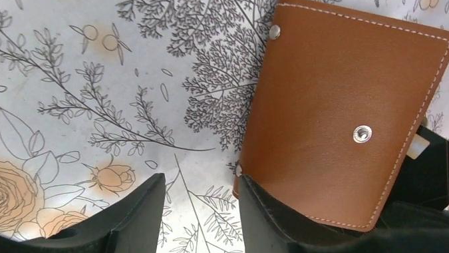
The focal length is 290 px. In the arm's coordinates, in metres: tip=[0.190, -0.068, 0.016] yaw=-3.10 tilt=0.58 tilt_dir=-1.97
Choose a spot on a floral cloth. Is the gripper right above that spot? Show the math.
Floral cloth: pixel (90, 76)
Going straight down, the gripper lands at: (196, 170)
Offset right in the image ≈ -0.050 m
Offset up in the image ≈ 0.053 m
Image right, in the arm's axes = (cos(yaw), sin(yaw)) = (cos(-3.10), sin(-3.10)) = (-0.999, -0.042)
Image up, in the arm's axes = (-sin(yaw), cos(yaw)) = (0.042, -0.999)
Move = offset right × image right + offset up × image up = -0.050 × (-0.999, -0.042) + 0.053 × (0.042, -0.999) = (0.052, -0.051) m
Target = tip + move = (0.190, -0.068) + (0.052, -0.051) = (0.242, -0.119) m
Distance to move = √(0.052² + (-0.051)²) = 0.073 m
Lined up (within 0.02 m)? 0.073 ≥ 0.02, so no
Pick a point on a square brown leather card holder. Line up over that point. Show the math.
Square brown leather card holder: pixel (354, 65)
Going straight down, the gripper lands at: (196, 170)
Offset right in the image ≈ 0.066 m
Offset up in the image ≈ 0.059 m
Image right, in the arm's axes = (cos(yaw), sin(yaw)) = (cos(-3.10), sin(-3.10)) = (-0.999, -0.042)
Image up, in the arm's axes = (-sin(yaw), cos(yaw)) = (0.042, -0.999)
Move = offset right × image right + offset up × image up = 0.066 × (-0.999, -0.042) + 0.059 × (0.042, -0.999) = (-0.063, -0.062) m
Target = tip + move = (0.190, -0.068) + (-0.063, -0.062) = (0.127, -0.130) m
Distance to move = √((-0.063)² + (-0.062)²) = 0.088 m
Lined up before moving (within 0.02 m)? 0.088 ≥ 0.02, so no
